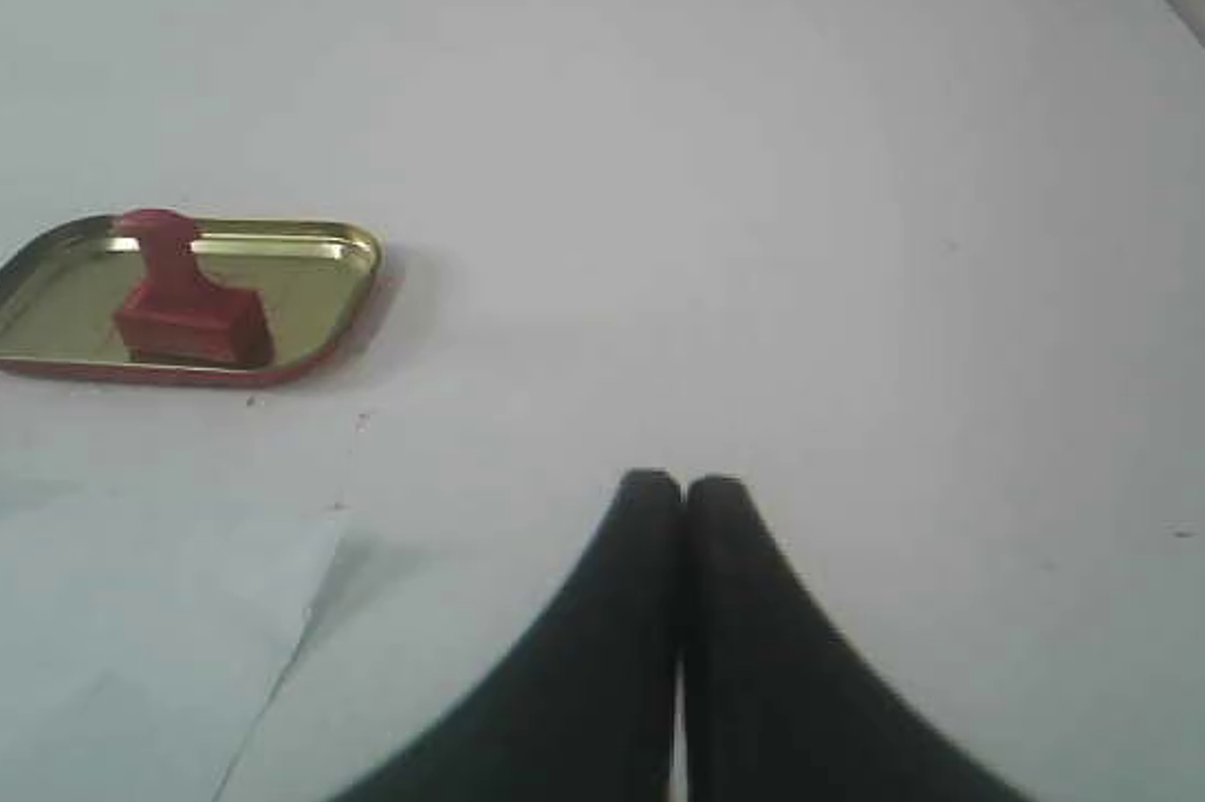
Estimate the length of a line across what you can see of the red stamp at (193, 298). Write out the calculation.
Physical span ≈ 5.1 cm
Endpoints: (193, 221), (193, 364)
Span in pixels = 364 - 221 = 143 px
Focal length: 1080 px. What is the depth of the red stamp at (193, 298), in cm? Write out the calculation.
Distance from the camera = focal length * physical span / span in pixels = 1080 * 5.1 / 143 = 38.5 cm
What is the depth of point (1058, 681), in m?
0.280
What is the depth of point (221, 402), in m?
0.368
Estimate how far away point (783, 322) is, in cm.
39.5
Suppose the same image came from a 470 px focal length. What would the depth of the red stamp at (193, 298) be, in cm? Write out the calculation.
Distance from the camera = focal length * physical span / span in pixels = 470 * 5.1 / 143 = 16.8 cm
